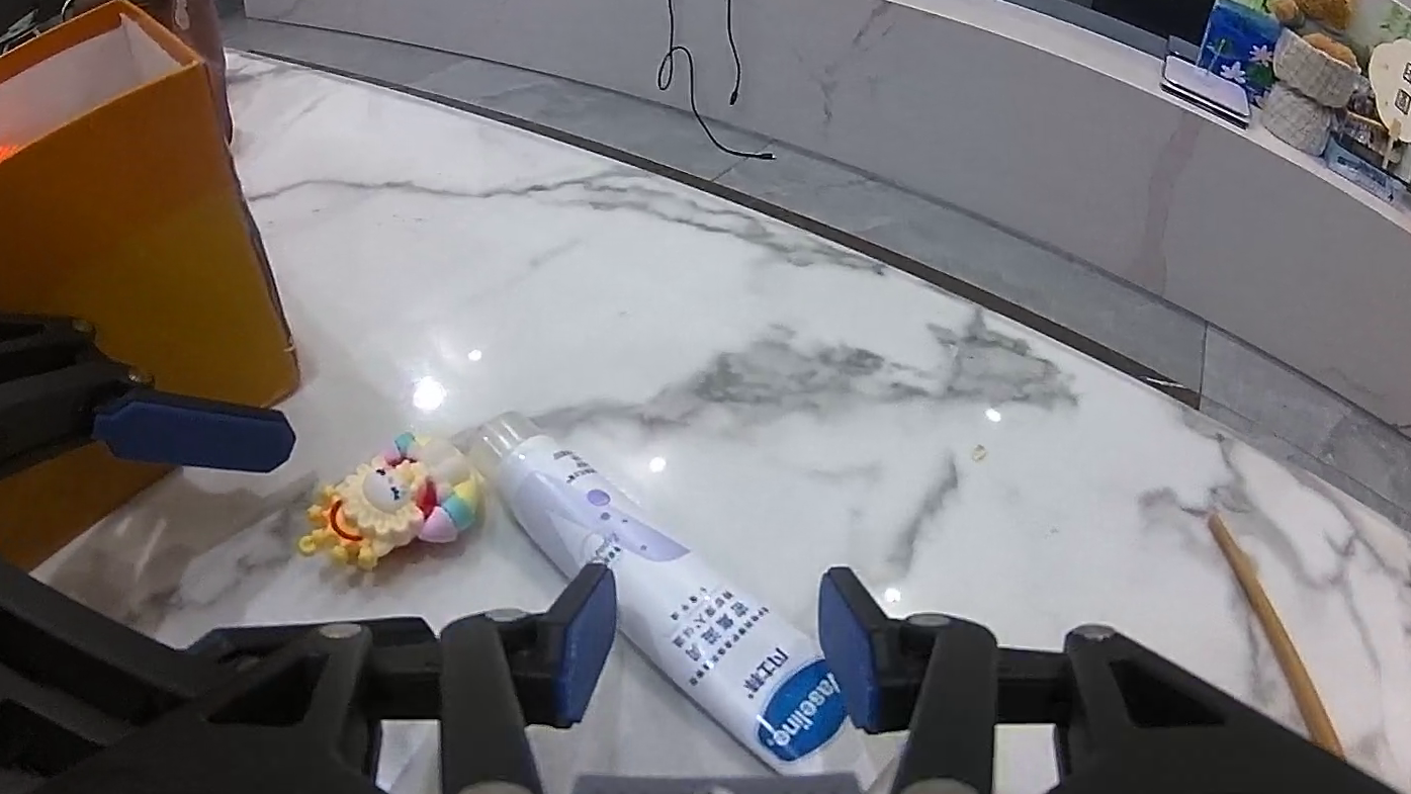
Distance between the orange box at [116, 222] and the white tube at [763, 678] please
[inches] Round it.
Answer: I'd say 8 inches.
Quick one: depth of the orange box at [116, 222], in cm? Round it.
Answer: 15 centimetres.
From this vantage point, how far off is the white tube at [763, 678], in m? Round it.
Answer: Depth: 0.16 metres.
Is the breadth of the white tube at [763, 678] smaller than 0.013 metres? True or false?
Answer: false
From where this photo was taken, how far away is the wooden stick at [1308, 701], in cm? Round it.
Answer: Estimated at 16 centimetres.
